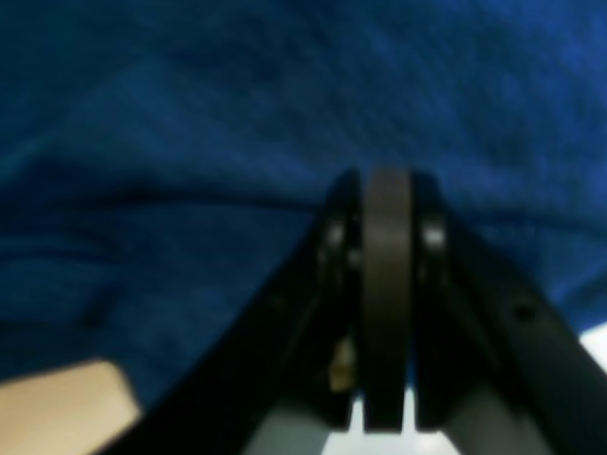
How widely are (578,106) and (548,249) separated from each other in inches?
1.14

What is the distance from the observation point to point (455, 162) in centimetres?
12.1

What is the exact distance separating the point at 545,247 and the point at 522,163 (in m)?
0.018

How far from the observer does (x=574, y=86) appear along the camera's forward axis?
113mm

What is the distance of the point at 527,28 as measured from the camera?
11.4 cm

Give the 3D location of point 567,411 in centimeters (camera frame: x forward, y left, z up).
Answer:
(5.8, -2.8, -1.9)

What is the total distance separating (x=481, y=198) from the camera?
0.119 meters

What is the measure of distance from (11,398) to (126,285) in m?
0.068

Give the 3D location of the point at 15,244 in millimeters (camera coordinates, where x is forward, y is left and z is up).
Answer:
(151, 66, -5)

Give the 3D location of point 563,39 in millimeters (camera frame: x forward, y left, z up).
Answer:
(113, -51, 37)

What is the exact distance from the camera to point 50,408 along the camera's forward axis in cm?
18.2

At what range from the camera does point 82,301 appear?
0.150m

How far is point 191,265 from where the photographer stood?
0.142 m

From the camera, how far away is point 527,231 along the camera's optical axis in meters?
0.117

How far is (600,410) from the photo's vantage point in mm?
58
